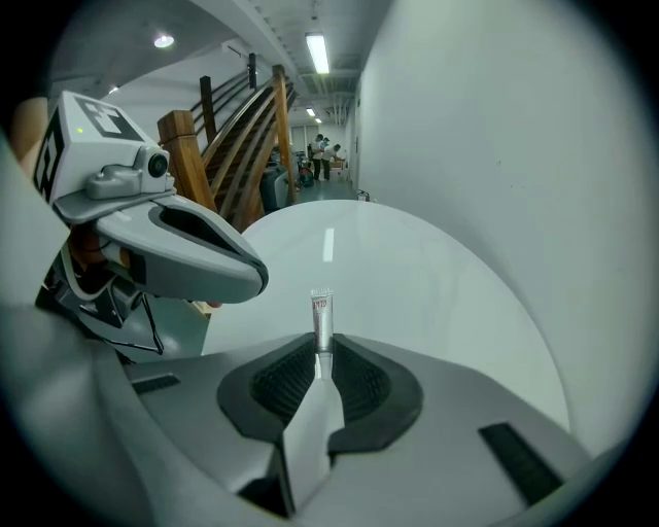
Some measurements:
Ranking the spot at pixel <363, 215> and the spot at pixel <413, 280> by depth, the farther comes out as the spot at pixel <363, 215>.
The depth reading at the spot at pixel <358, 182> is 249 centimetres.
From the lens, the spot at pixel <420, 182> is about 59 centimetres away.
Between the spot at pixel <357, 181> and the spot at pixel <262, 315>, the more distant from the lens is the spot at pixel <357, 181>.
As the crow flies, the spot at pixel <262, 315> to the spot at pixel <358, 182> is 274 centimetres.
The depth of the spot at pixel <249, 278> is 9 centimetres.
